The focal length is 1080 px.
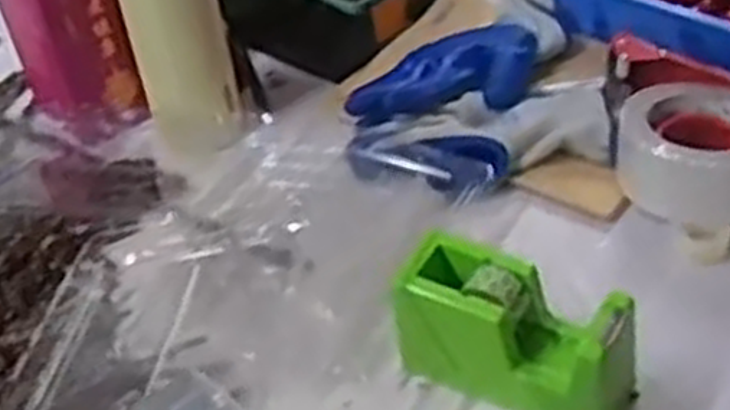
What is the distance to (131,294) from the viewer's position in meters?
0.700

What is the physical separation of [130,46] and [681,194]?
399 mm

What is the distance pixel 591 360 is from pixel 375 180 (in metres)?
0.253

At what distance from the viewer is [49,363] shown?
638mm

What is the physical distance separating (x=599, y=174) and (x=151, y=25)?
31.9 cm

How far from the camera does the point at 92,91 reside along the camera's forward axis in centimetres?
81.3

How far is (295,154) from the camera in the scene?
77.4cm

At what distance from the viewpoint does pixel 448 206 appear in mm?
728

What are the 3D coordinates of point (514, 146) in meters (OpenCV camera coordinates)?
(0.105, -0.041, 0.748)

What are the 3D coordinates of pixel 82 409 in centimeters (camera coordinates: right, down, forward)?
(-14.9, 11.0, 61.4)

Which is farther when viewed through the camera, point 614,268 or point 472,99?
point 472,99

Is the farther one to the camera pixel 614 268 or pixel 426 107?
pixel 426 107

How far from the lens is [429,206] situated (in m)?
0.729

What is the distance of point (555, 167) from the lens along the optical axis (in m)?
0.753

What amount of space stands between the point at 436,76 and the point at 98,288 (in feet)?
0.899

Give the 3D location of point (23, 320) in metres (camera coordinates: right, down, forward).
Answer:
(-0.203, 0.069, 0.693)

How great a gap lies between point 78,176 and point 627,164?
37.5cm

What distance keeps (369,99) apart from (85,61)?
199mm

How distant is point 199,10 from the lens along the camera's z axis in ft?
2.487

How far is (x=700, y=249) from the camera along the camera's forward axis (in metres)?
0.685
